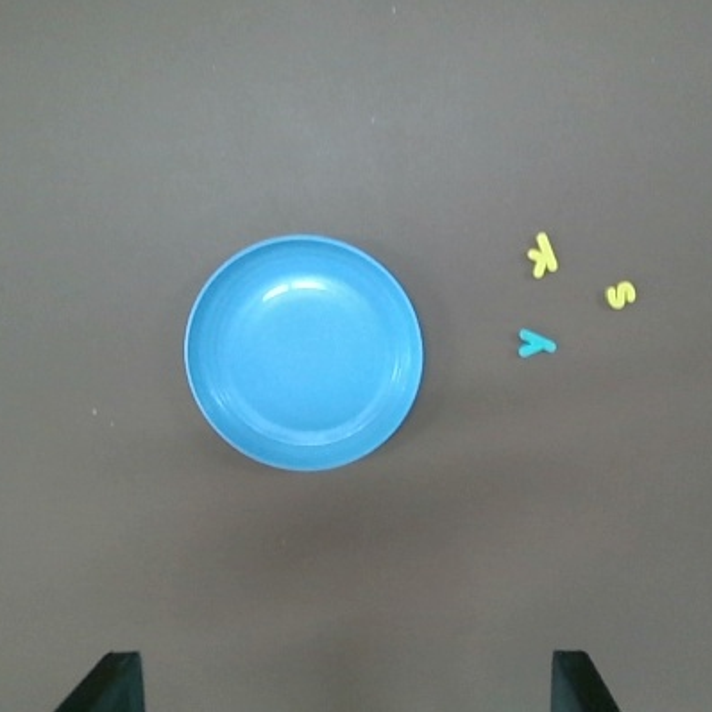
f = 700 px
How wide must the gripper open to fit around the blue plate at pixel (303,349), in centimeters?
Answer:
The span of the blue plate at pixel (303,349) from edge to edge is 20 centimeters.
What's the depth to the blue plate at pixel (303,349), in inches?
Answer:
The blue plate at pixel (303,349) sits 23 inches from the camera.
